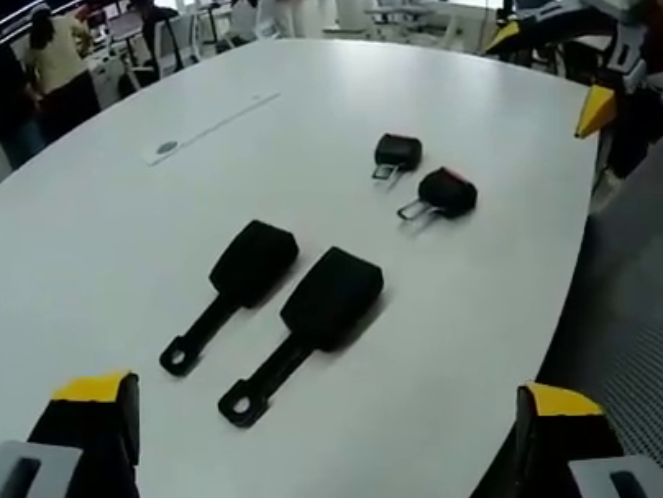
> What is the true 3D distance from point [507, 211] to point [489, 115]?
approx 9.0 inches
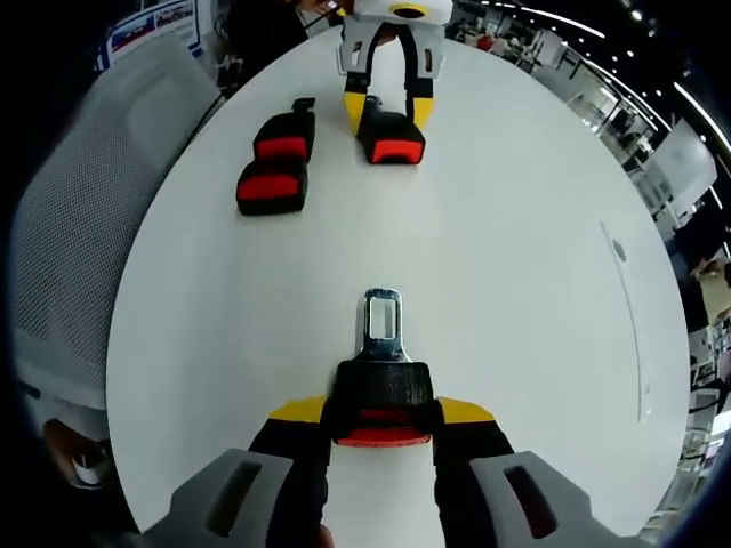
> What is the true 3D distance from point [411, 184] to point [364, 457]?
approx 8.5 inches
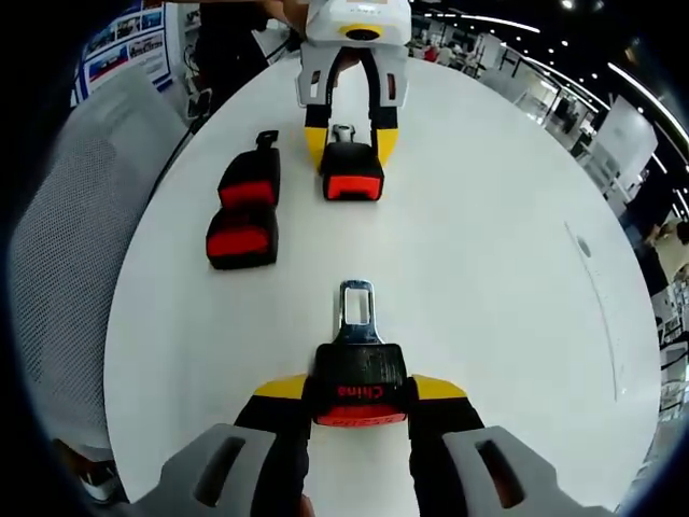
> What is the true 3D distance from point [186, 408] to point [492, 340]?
approx 9.3 inches
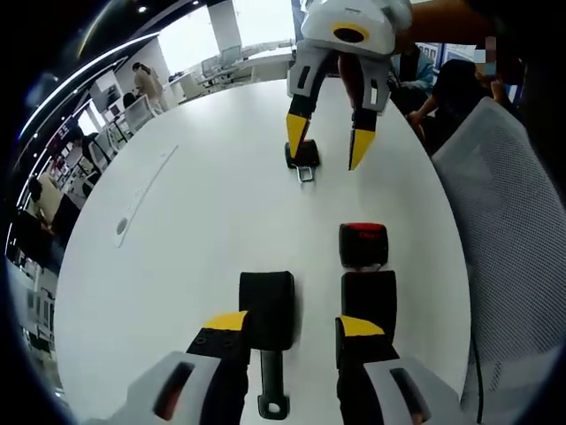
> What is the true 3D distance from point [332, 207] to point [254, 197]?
approx 4.2 inches
